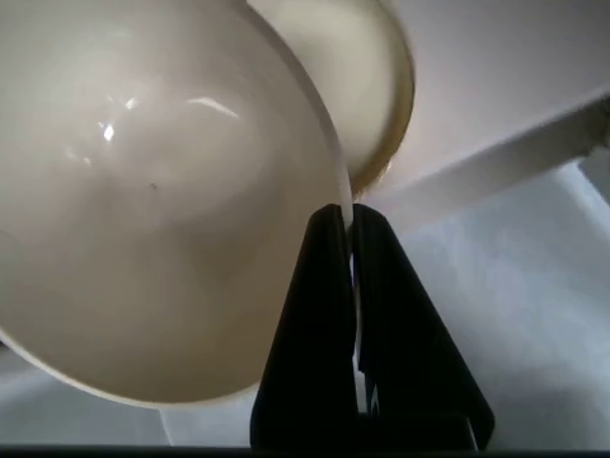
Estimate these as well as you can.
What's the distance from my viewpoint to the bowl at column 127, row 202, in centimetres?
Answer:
20.8
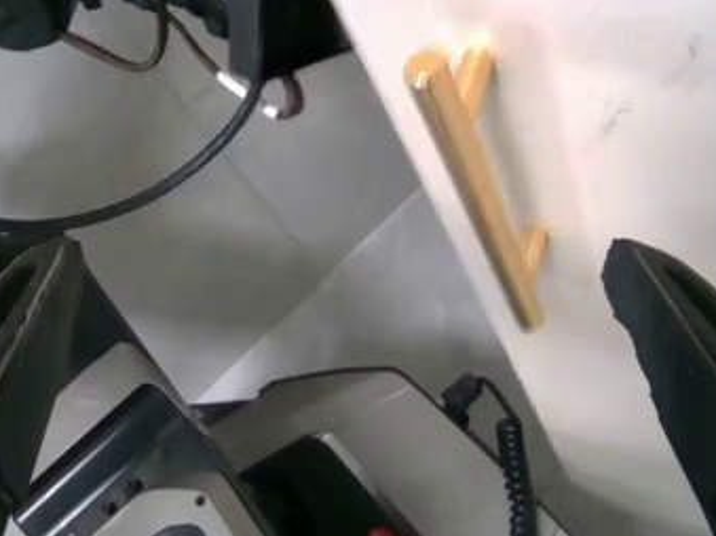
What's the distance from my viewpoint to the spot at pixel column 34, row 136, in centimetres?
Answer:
69.9
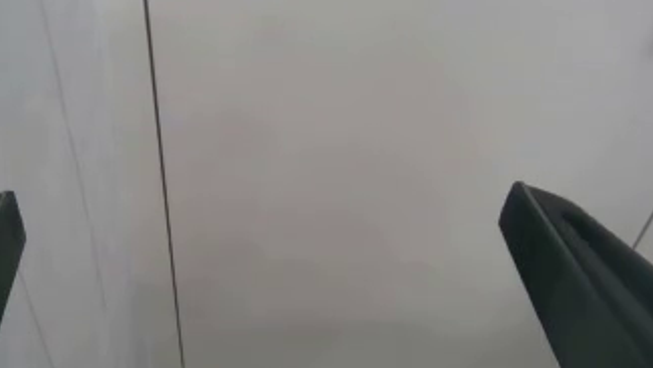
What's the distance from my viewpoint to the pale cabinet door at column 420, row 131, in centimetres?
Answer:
65.2
